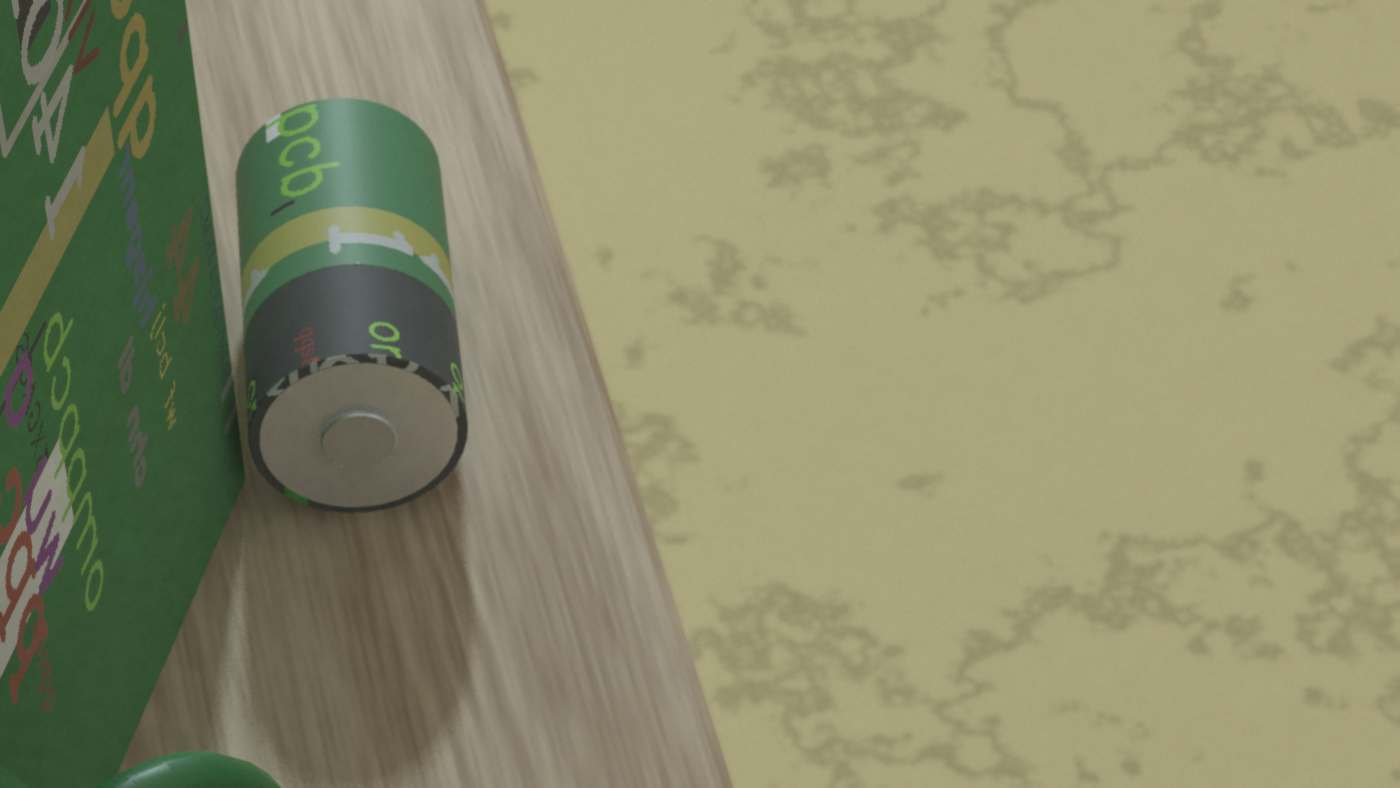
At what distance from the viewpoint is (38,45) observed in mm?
509

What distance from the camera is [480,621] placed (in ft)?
1.993

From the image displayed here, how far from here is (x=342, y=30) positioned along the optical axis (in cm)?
71.1

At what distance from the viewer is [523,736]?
0.591 metres

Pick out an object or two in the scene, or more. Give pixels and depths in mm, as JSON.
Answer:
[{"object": "battery", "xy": [348, 308], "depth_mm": 609}]

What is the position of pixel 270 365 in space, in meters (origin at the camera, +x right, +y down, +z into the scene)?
(-0.064, -0.004, 0.608)

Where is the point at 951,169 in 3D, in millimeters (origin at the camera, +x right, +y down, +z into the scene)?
(116, -103, 1875)

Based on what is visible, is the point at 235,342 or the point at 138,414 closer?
the point at 138,414

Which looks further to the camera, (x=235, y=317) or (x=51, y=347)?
(x=235, y=317)

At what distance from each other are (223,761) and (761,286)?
1334 mm

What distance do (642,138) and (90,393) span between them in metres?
1.352

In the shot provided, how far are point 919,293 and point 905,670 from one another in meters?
0.228

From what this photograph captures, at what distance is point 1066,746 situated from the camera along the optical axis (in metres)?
1.617

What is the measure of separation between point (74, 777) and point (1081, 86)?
4.567 ft

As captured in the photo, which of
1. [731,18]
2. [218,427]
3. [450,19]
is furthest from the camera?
[731,18]

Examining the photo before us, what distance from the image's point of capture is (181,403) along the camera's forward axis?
59.0 centimetres

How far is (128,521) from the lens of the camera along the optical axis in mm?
574

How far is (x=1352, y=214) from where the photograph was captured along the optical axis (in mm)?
1848
